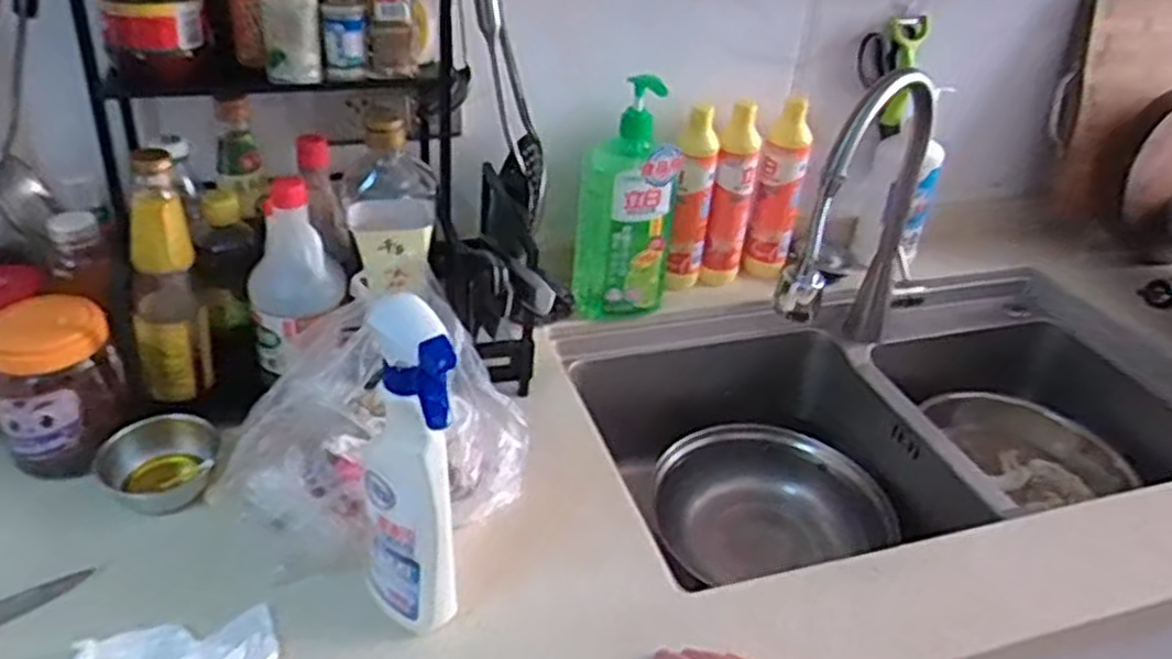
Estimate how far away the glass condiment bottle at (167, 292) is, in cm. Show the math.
Opposite edges: (148, 148), (180, 405)
True span ≈ 23.1 cm
Span in the image = √((180 - 148)² + (405 - 148)²) = 259 px
Focal length ≈ 850 px
Distance = focal length × true span / span in the image = 850 × 23.1 / 259 = 75.8 cm
